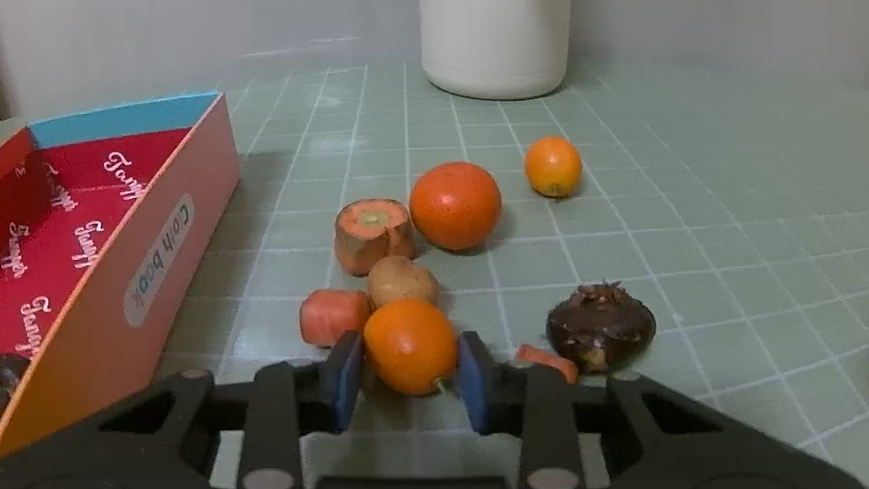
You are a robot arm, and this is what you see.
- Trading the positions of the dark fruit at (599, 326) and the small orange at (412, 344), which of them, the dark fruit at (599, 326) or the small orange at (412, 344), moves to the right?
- the small orange
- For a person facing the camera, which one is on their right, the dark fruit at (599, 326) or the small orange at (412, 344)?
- the small orange
